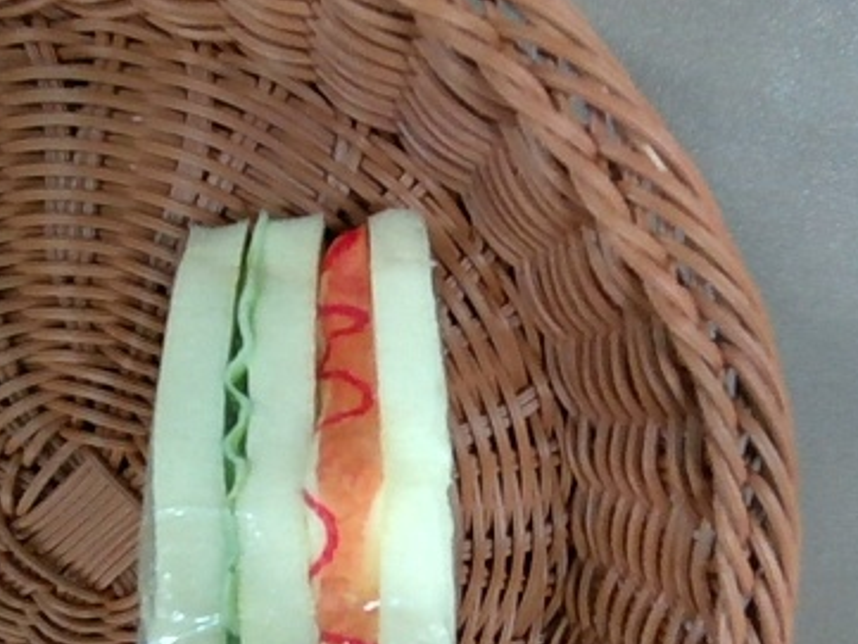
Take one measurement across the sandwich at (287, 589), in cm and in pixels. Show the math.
Actual size ≈ 4.7 cm
Endpoints: (138, 586), (454, 593)
Apparent size = √((454 − 138)² + (593 − 586)²) = 316 px
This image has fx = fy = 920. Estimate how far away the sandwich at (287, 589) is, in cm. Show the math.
Depth = focal length × actual size ÷ apparent size = 920 × 4.7 ÷ 316 = 13.7 cm
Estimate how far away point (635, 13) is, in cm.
18.8
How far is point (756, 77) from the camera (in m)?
0.19
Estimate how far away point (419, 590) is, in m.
0.14
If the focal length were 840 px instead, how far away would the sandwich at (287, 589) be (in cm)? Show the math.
Depth = focal length × actual size ÷ apparent size = 840 × 4.7 ÷ 316 = 12.5 cm
